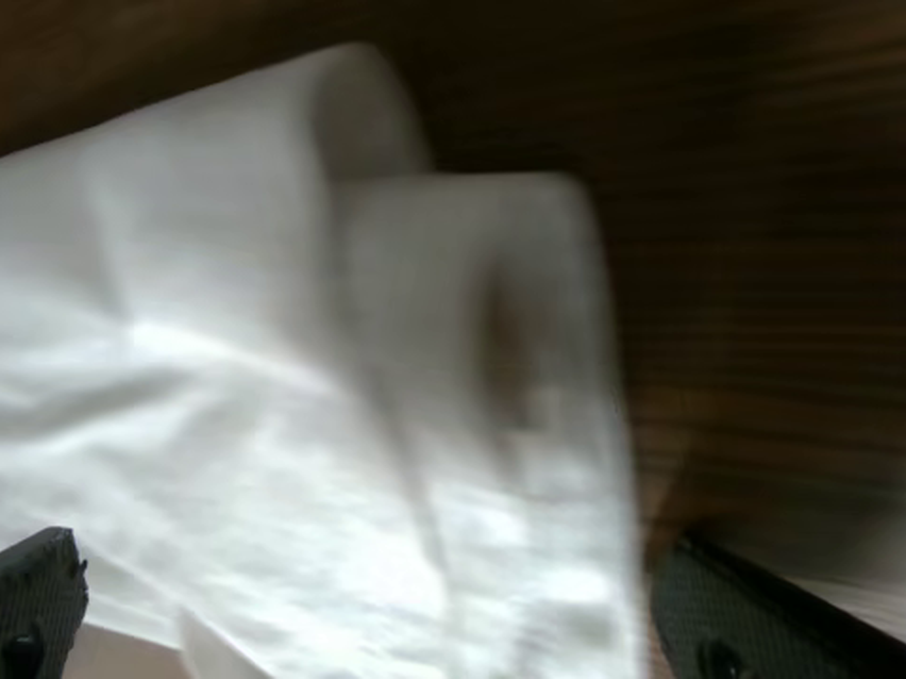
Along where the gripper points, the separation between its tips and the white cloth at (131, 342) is 53mm.
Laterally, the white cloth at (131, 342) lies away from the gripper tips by 54mm left.
